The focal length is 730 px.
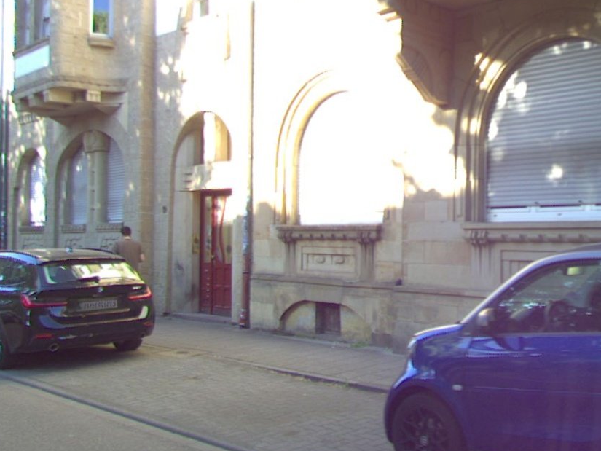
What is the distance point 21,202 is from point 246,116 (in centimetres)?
1035

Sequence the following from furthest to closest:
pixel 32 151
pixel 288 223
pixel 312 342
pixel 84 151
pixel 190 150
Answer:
pixel 32 151 → pixel 84 151 → pixel 190 150 → pixel 288 223 → pixel 312 342

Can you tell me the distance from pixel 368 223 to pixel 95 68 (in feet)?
24.6

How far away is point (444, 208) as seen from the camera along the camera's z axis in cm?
878

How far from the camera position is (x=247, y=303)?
40.7 ft

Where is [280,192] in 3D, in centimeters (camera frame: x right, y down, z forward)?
(-28, -51, 1191)

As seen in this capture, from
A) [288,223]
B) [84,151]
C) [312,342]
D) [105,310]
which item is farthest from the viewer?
[84,151]

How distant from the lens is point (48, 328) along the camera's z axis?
937cm

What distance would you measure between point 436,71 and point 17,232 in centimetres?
1536

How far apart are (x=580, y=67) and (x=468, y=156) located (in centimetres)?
168

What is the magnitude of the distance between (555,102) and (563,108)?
130mm

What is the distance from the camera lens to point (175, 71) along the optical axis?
14465 millimetres

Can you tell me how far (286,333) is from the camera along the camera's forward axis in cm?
1147

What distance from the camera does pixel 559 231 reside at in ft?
24.4

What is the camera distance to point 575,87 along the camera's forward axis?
7626 mm

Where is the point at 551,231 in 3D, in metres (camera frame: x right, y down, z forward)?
(2.69, 0.06, 7.51)

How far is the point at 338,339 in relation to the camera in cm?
1061

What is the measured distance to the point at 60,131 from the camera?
58.5 feet

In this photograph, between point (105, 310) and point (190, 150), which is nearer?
point (105, 310)

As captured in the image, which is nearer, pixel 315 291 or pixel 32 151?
pixel 315 291

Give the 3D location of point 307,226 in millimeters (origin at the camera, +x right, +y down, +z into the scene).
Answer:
(134, 16, 11189)

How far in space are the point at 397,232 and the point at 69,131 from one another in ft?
33.4
